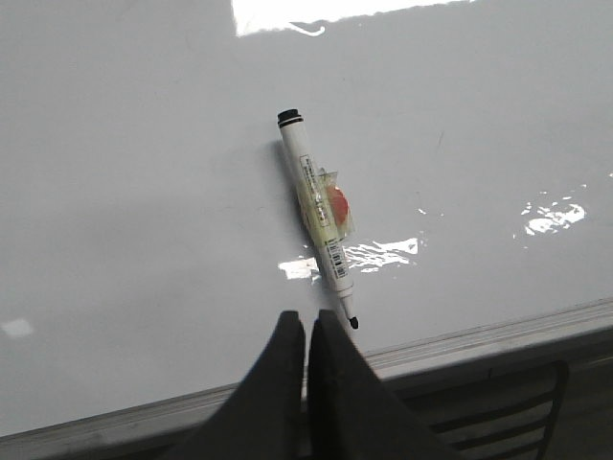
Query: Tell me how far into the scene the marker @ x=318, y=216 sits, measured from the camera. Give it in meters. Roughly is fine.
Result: 0.28 m
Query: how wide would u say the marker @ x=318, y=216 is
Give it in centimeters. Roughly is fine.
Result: 2 cm
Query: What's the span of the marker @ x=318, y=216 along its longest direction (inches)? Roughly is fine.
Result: 5 in
